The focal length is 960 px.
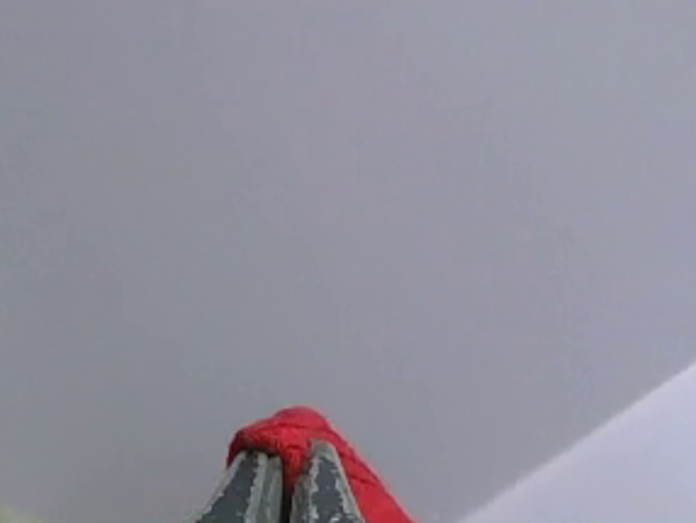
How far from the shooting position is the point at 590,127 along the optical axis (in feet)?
2.664

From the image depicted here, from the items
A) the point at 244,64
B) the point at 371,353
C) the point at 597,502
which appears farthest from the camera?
the point at 597,502

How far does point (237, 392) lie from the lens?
91.5 cm

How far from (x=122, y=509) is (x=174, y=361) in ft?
0.714

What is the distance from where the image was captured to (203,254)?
800 mm

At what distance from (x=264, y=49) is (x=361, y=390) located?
1.276 feet

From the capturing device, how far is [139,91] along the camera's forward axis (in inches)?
27.34

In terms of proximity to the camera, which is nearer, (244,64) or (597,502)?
(244,64)

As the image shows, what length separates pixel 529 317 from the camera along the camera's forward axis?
94.5 cm

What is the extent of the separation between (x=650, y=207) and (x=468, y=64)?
10.08 inches

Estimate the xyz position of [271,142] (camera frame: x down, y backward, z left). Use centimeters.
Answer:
(-9.1, -74.7, 5.9)

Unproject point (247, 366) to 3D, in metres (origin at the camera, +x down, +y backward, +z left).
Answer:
(0.099, -0.894, 0.095)

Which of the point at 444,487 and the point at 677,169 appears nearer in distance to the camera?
the point at 677,169

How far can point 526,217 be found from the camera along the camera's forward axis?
2.822 ft

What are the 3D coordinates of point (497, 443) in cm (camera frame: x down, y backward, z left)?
(20.7, -106.8, -16.9)

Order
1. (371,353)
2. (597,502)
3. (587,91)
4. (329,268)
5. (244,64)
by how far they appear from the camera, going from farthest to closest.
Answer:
1. (597,502)
2. (371,353)
3. (329,268)
4. (587,91)
5. (244,64)

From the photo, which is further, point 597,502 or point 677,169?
point 597,502

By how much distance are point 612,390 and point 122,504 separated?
0.546 metres

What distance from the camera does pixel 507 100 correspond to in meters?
0.774

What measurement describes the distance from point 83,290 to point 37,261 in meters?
0.048

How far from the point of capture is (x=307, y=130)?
74.9 cm

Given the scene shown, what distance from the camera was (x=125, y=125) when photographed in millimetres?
708

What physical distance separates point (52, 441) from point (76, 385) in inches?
3.07
